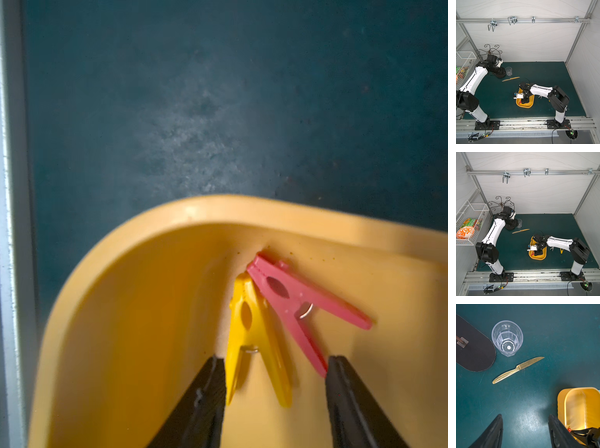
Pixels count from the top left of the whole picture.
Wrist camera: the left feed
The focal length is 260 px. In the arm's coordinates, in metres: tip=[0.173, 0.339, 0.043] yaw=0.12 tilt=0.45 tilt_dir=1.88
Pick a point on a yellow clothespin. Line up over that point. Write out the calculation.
Yellow clothespin: at (253, 338)
Going straight down, the gripper lands at: (280, 339)
Gap right in the image ≈ -0.013 m
Gap up in the image ≈ 0.002 m
Image right, in the arm's axes = (cos(yaw), sin(yaw)) = (cos(0.12), sin(0.12)) = (0.993, 0.120)
Image up, in the arm's axes = (-sin(yaw), cos(yaw)) = (-0.120, 0.993)
Move = gap right × image right + gap up × image up = -0.013 × (0.993, 0.120) + 0.002 × (-0.120, 0.993) = (-0.013, 0.000) m
New position = tip + move = (0.173, 0.339) + (-0.013, 0.000) = (0.160, 0.339) m
Distance to move = √((-0.013)² + 0.000²) = 0.013 m
Already lined up (within 0.02 m)? 0.013 < 0.02, so yes
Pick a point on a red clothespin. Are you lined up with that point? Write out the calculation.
Red clothespin: at (296, 306)
Going straight down, the gripper lands at: (280, 339)
Gap right in the image ≈ 0.008 m
Gap up in the image ≈ 0.017 m
Image right, in the arm's axes = (cos(yaw), sin(yaw)) = (cos(0.12), sin(0.12)) = (0.993, 0.120)
Image up, in the arm's axes = (-sin(yaw), cos(yaw)) = (-0.120, 0.993)
Move = gap right × image right + gap up × image up = 0.008 × (0.993, 0.120) + 0.017 × (-0.120, 0.993) = (0.006, 0.018) m
New position = tip + move = (0.173, 0.339) + (0.006, 0.018) = (0.179, 0.357) m
Distance to move = √(0.006² + 0.018²) = 0.019 m
Lined up (within 0.02 m)? 0.019 < 0.02, so yes
